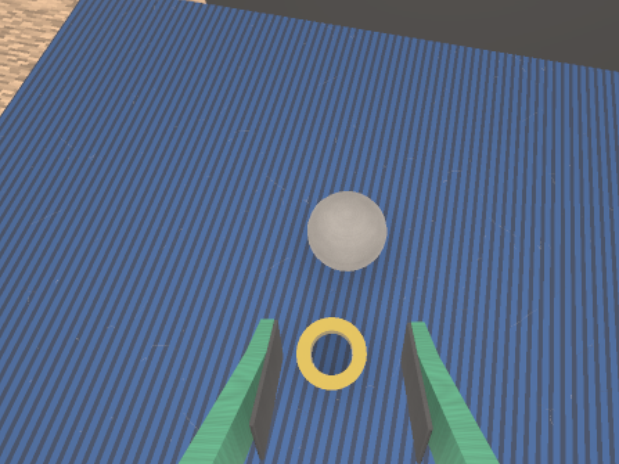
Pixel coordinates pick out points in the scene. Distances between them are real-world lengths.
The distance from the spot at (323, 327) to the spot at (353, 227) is 0.079 m.
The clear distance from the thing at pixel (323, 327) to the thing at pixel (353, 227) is 0.036 m.
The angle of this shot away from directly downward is 25 deg.
